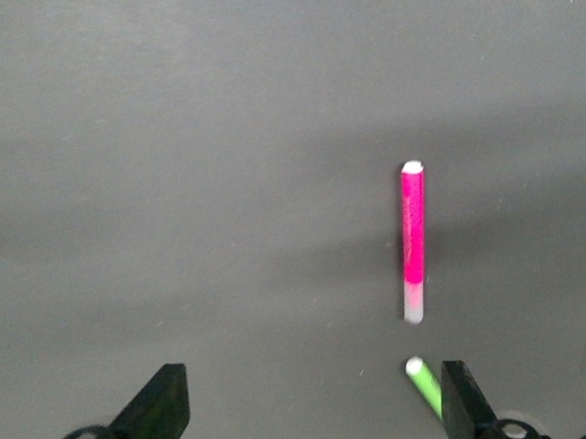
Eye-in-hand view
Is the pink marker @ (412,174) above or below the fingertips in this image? above
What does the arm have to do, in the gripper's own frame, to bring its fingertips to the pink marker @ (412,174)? 6.0 cm right, 8.5 cm up, 16.5 cm forward
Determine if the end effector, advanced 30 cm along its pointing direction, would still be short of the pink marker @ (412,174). no
